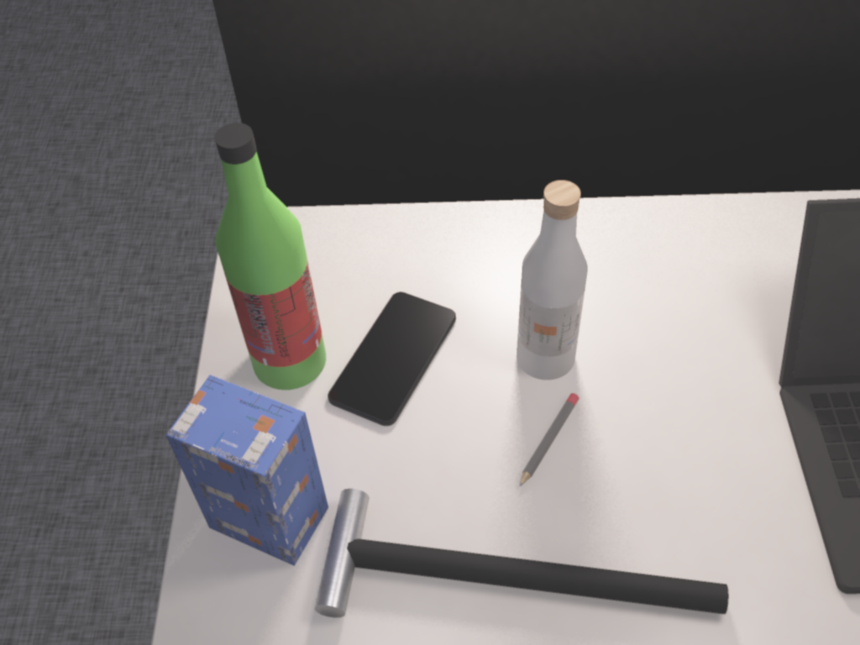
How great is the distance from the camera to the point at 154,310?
2048 millimetres

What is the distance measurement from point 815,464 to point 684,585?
186 mm

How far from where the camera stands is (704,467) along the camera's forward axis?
0.914 metres

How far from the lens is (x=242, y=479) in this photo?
30.02 inches

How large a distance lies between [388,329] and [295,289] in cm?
16.3

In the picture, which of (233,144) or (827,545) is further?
(827,545)

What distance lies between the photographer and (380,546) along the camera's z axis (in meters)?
0.848

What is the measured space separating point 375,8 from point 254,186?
0.461 meters

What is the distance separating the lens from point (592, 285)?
3.456 feet

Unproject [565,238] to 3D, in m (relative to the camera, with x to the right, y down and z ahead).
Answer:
(0.116, -0.072, 0.839)

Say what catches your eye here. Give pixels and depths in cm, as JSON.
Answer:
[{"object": "phone", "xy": [392, 359], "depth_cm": 99.2}, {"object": "bottle", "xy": [267, 270], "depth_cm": 84.1}]

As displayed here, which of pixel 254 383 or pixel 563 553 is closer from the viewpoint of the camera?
pixel 563 553

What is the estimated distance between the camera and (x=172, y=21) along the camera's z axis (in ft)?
8.781

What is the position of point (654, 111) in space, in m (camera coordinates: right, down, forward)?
(0.297, -0.279, 1.295)

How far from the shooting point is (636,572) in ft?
2.797

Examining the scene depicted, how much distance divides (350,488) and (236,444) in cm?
15.9

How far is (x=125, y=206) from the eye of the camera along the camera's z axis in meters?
2.241

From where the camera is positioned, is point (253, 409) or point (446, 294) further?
point (446, 294)
